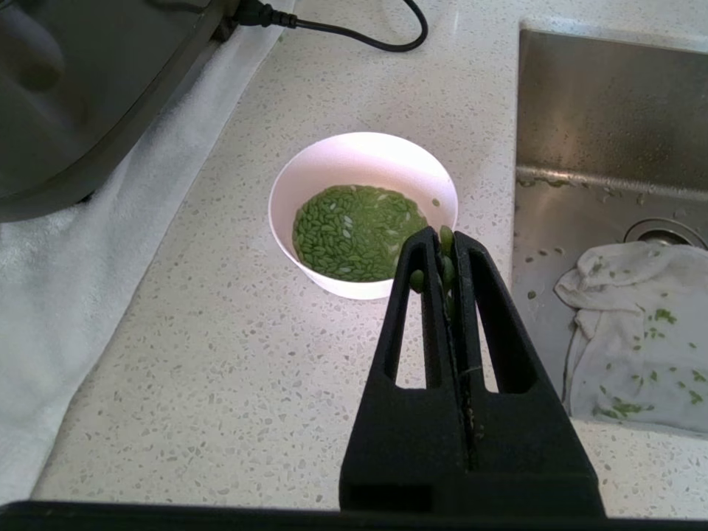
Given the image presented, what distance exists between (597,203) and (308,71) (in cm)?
39.8

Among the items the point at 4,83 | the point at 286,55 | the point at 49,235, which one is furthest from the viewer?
the point at 286,55

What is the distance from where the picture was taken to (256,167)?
38.0cm

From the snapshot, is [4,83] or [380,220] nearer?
[4,83]

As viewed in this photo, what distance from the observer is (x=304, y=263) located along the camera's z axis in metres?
0.32

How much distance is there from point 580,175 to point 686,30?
198 mm

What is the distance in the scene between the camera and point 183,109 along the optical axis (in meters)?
0.40

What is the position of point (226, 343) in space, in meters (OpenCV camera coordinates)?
(-0.079, 0.049, 0.308)

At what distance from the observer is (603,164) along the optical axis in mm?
583

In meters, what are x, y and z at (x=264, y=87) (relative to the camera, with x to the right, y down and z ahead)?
(-0.077, -0.154, 0.423)

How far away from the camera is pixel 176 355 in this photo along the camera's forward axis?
1.004ft

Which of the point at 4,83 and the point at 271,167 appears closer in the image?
the point at 4,83

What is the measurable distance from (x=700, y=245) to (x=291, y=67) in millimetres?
521

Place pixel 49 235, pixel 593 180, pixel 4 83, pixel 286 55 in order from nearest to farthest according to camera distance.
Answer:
pixel 4 83 → pixel 49 235 → pixel 286 55 → pixel 593 180

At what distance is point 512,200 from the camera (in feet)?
1.14

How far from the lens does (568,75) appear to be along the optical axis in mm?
503

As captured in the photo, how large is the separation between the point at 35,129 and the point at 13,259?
0.11 metres

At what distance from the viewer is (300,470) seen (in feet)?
0.88

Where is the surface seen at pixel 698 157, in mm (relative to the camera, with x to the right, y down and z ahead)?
(421, -133, 546)

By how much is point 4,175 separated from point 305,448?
0.707 feet

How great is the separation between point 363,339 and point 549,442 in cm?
23.7

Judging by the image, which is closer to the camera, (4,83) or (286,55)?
(4,83)

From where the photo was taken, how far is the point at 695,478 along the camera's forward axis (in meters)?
0.25
